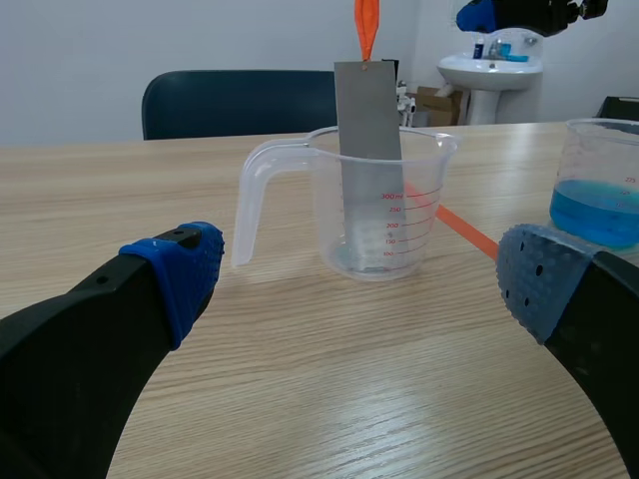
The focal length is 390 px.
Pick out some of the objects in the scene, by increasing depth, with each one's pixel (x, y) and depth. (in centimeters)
1. clear plastic measuring cup: [374, 219]; 22.3 cm
2. gray metal plate: [367, 115]; 27.5 cm
3. clear plastic measuring cup: [596, 196]; 29.7 cm
4. orange ribbon: [488, 246]; 31.0 cm
5. dark blue chair: [182, 104]; 68.7 cm
6. white pedestal sink: [486, 79]; 185.5 cm
7. blue bottle: [479, 45]; 194.9 cm
8. cardboard box: [441, 111]; 203.1 cm

